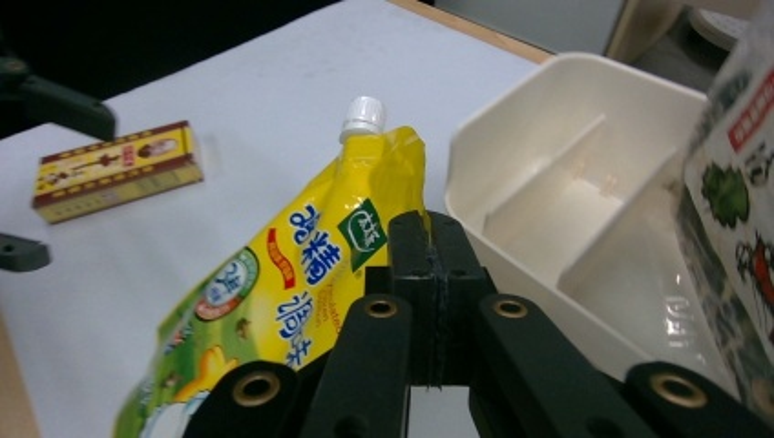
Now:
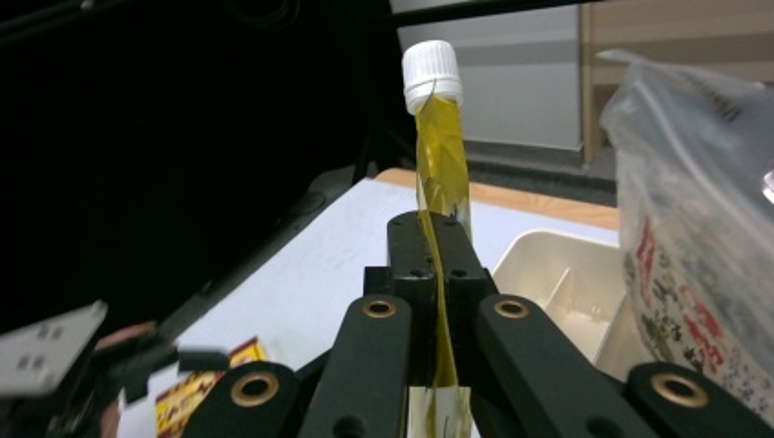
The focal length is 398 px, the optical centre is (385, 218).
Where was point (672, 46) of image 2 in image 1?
out of view
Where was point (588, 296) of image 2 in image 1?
[609, 161]
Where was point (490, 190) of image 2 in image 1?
[512, 42]
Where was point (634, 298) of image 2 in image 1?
[704, 144]
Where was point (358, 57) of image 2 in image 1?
out of view
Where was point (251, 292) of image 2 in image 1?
[194, 80]
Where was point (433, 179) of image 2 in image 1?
moved
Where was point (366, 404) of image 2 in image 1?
on the gripper
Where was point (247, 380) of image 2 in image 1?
on the gripper
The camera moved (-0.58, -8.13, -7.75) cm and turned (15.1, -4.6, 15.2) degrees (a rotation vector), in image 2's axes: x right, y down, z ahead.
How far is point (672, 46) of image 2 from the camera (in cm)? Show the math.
Same point in image 1: out of view, so can't triangulate
Depth by eye ~ 113.3 cm
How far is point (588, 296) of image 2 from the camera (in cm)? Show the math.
Same point in image 1: (609, 161)
Lens distortion: small
Corrected for the turn = (609, 161) rotated by (-15.1, 4.6, -15.2) degrees = (637, 202)
Parallax in y = 202 - 296 = -94 px
Pixels from centre = 202 - 218 = -16 px
Depth = (focal length * move down - pixels from centre * move ahead) / parallax = (398 * (-8.13) - (-16) * (-7.75)) / (-94) = (-3235.74 - 124) / (-94) = -3359.74 / (-94) = 35.7 cm
